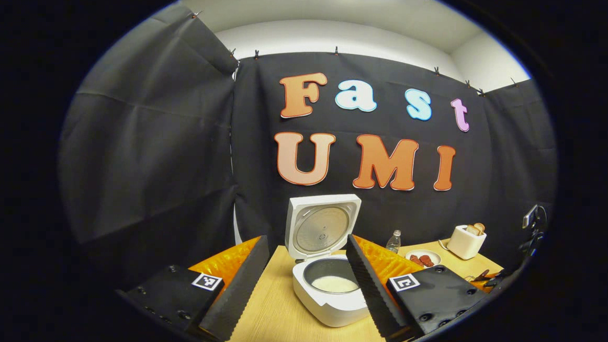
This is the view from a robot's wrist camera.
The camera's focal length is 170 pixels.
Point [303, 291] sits 350mm from the camera.
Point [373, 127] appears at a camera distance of 836mm.
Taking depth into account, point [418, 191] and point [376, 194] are 261mm apart.
